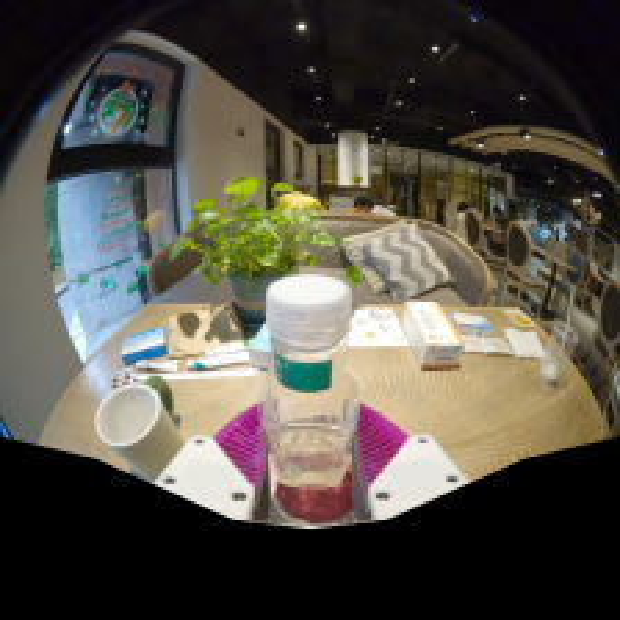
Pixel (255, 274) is 12 cm above the table.
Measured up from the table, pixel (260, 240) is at 18 cm.
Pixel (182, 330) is 3 cm above the table.
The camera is 26 cm above the table.
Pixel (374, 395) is 0 cm above the table.
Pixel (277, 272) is 12 cm above the table.
